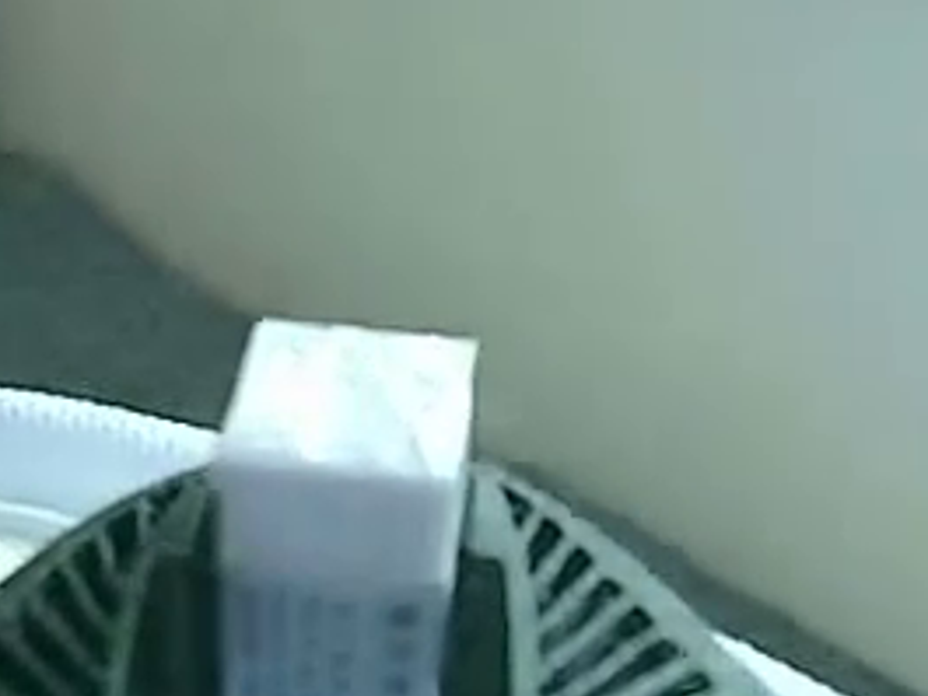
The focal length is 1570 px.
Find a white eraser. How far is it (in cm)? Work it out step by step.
Location: (341, 456)
Edge pixels: (223, 593), (446, 615)
Span in the image = √((446 − 223)² + (615 − 593)²) = 224 px
Actual span ≈ 1.7 cm
Depth = focal length × actual span ÷ span in the image = 1570 × 1.7 ÷ 224 = 11.9 cm
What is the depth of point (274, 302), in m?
0.60
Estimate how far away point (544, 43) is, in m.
0.47
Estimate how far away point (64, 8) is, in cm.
63.6
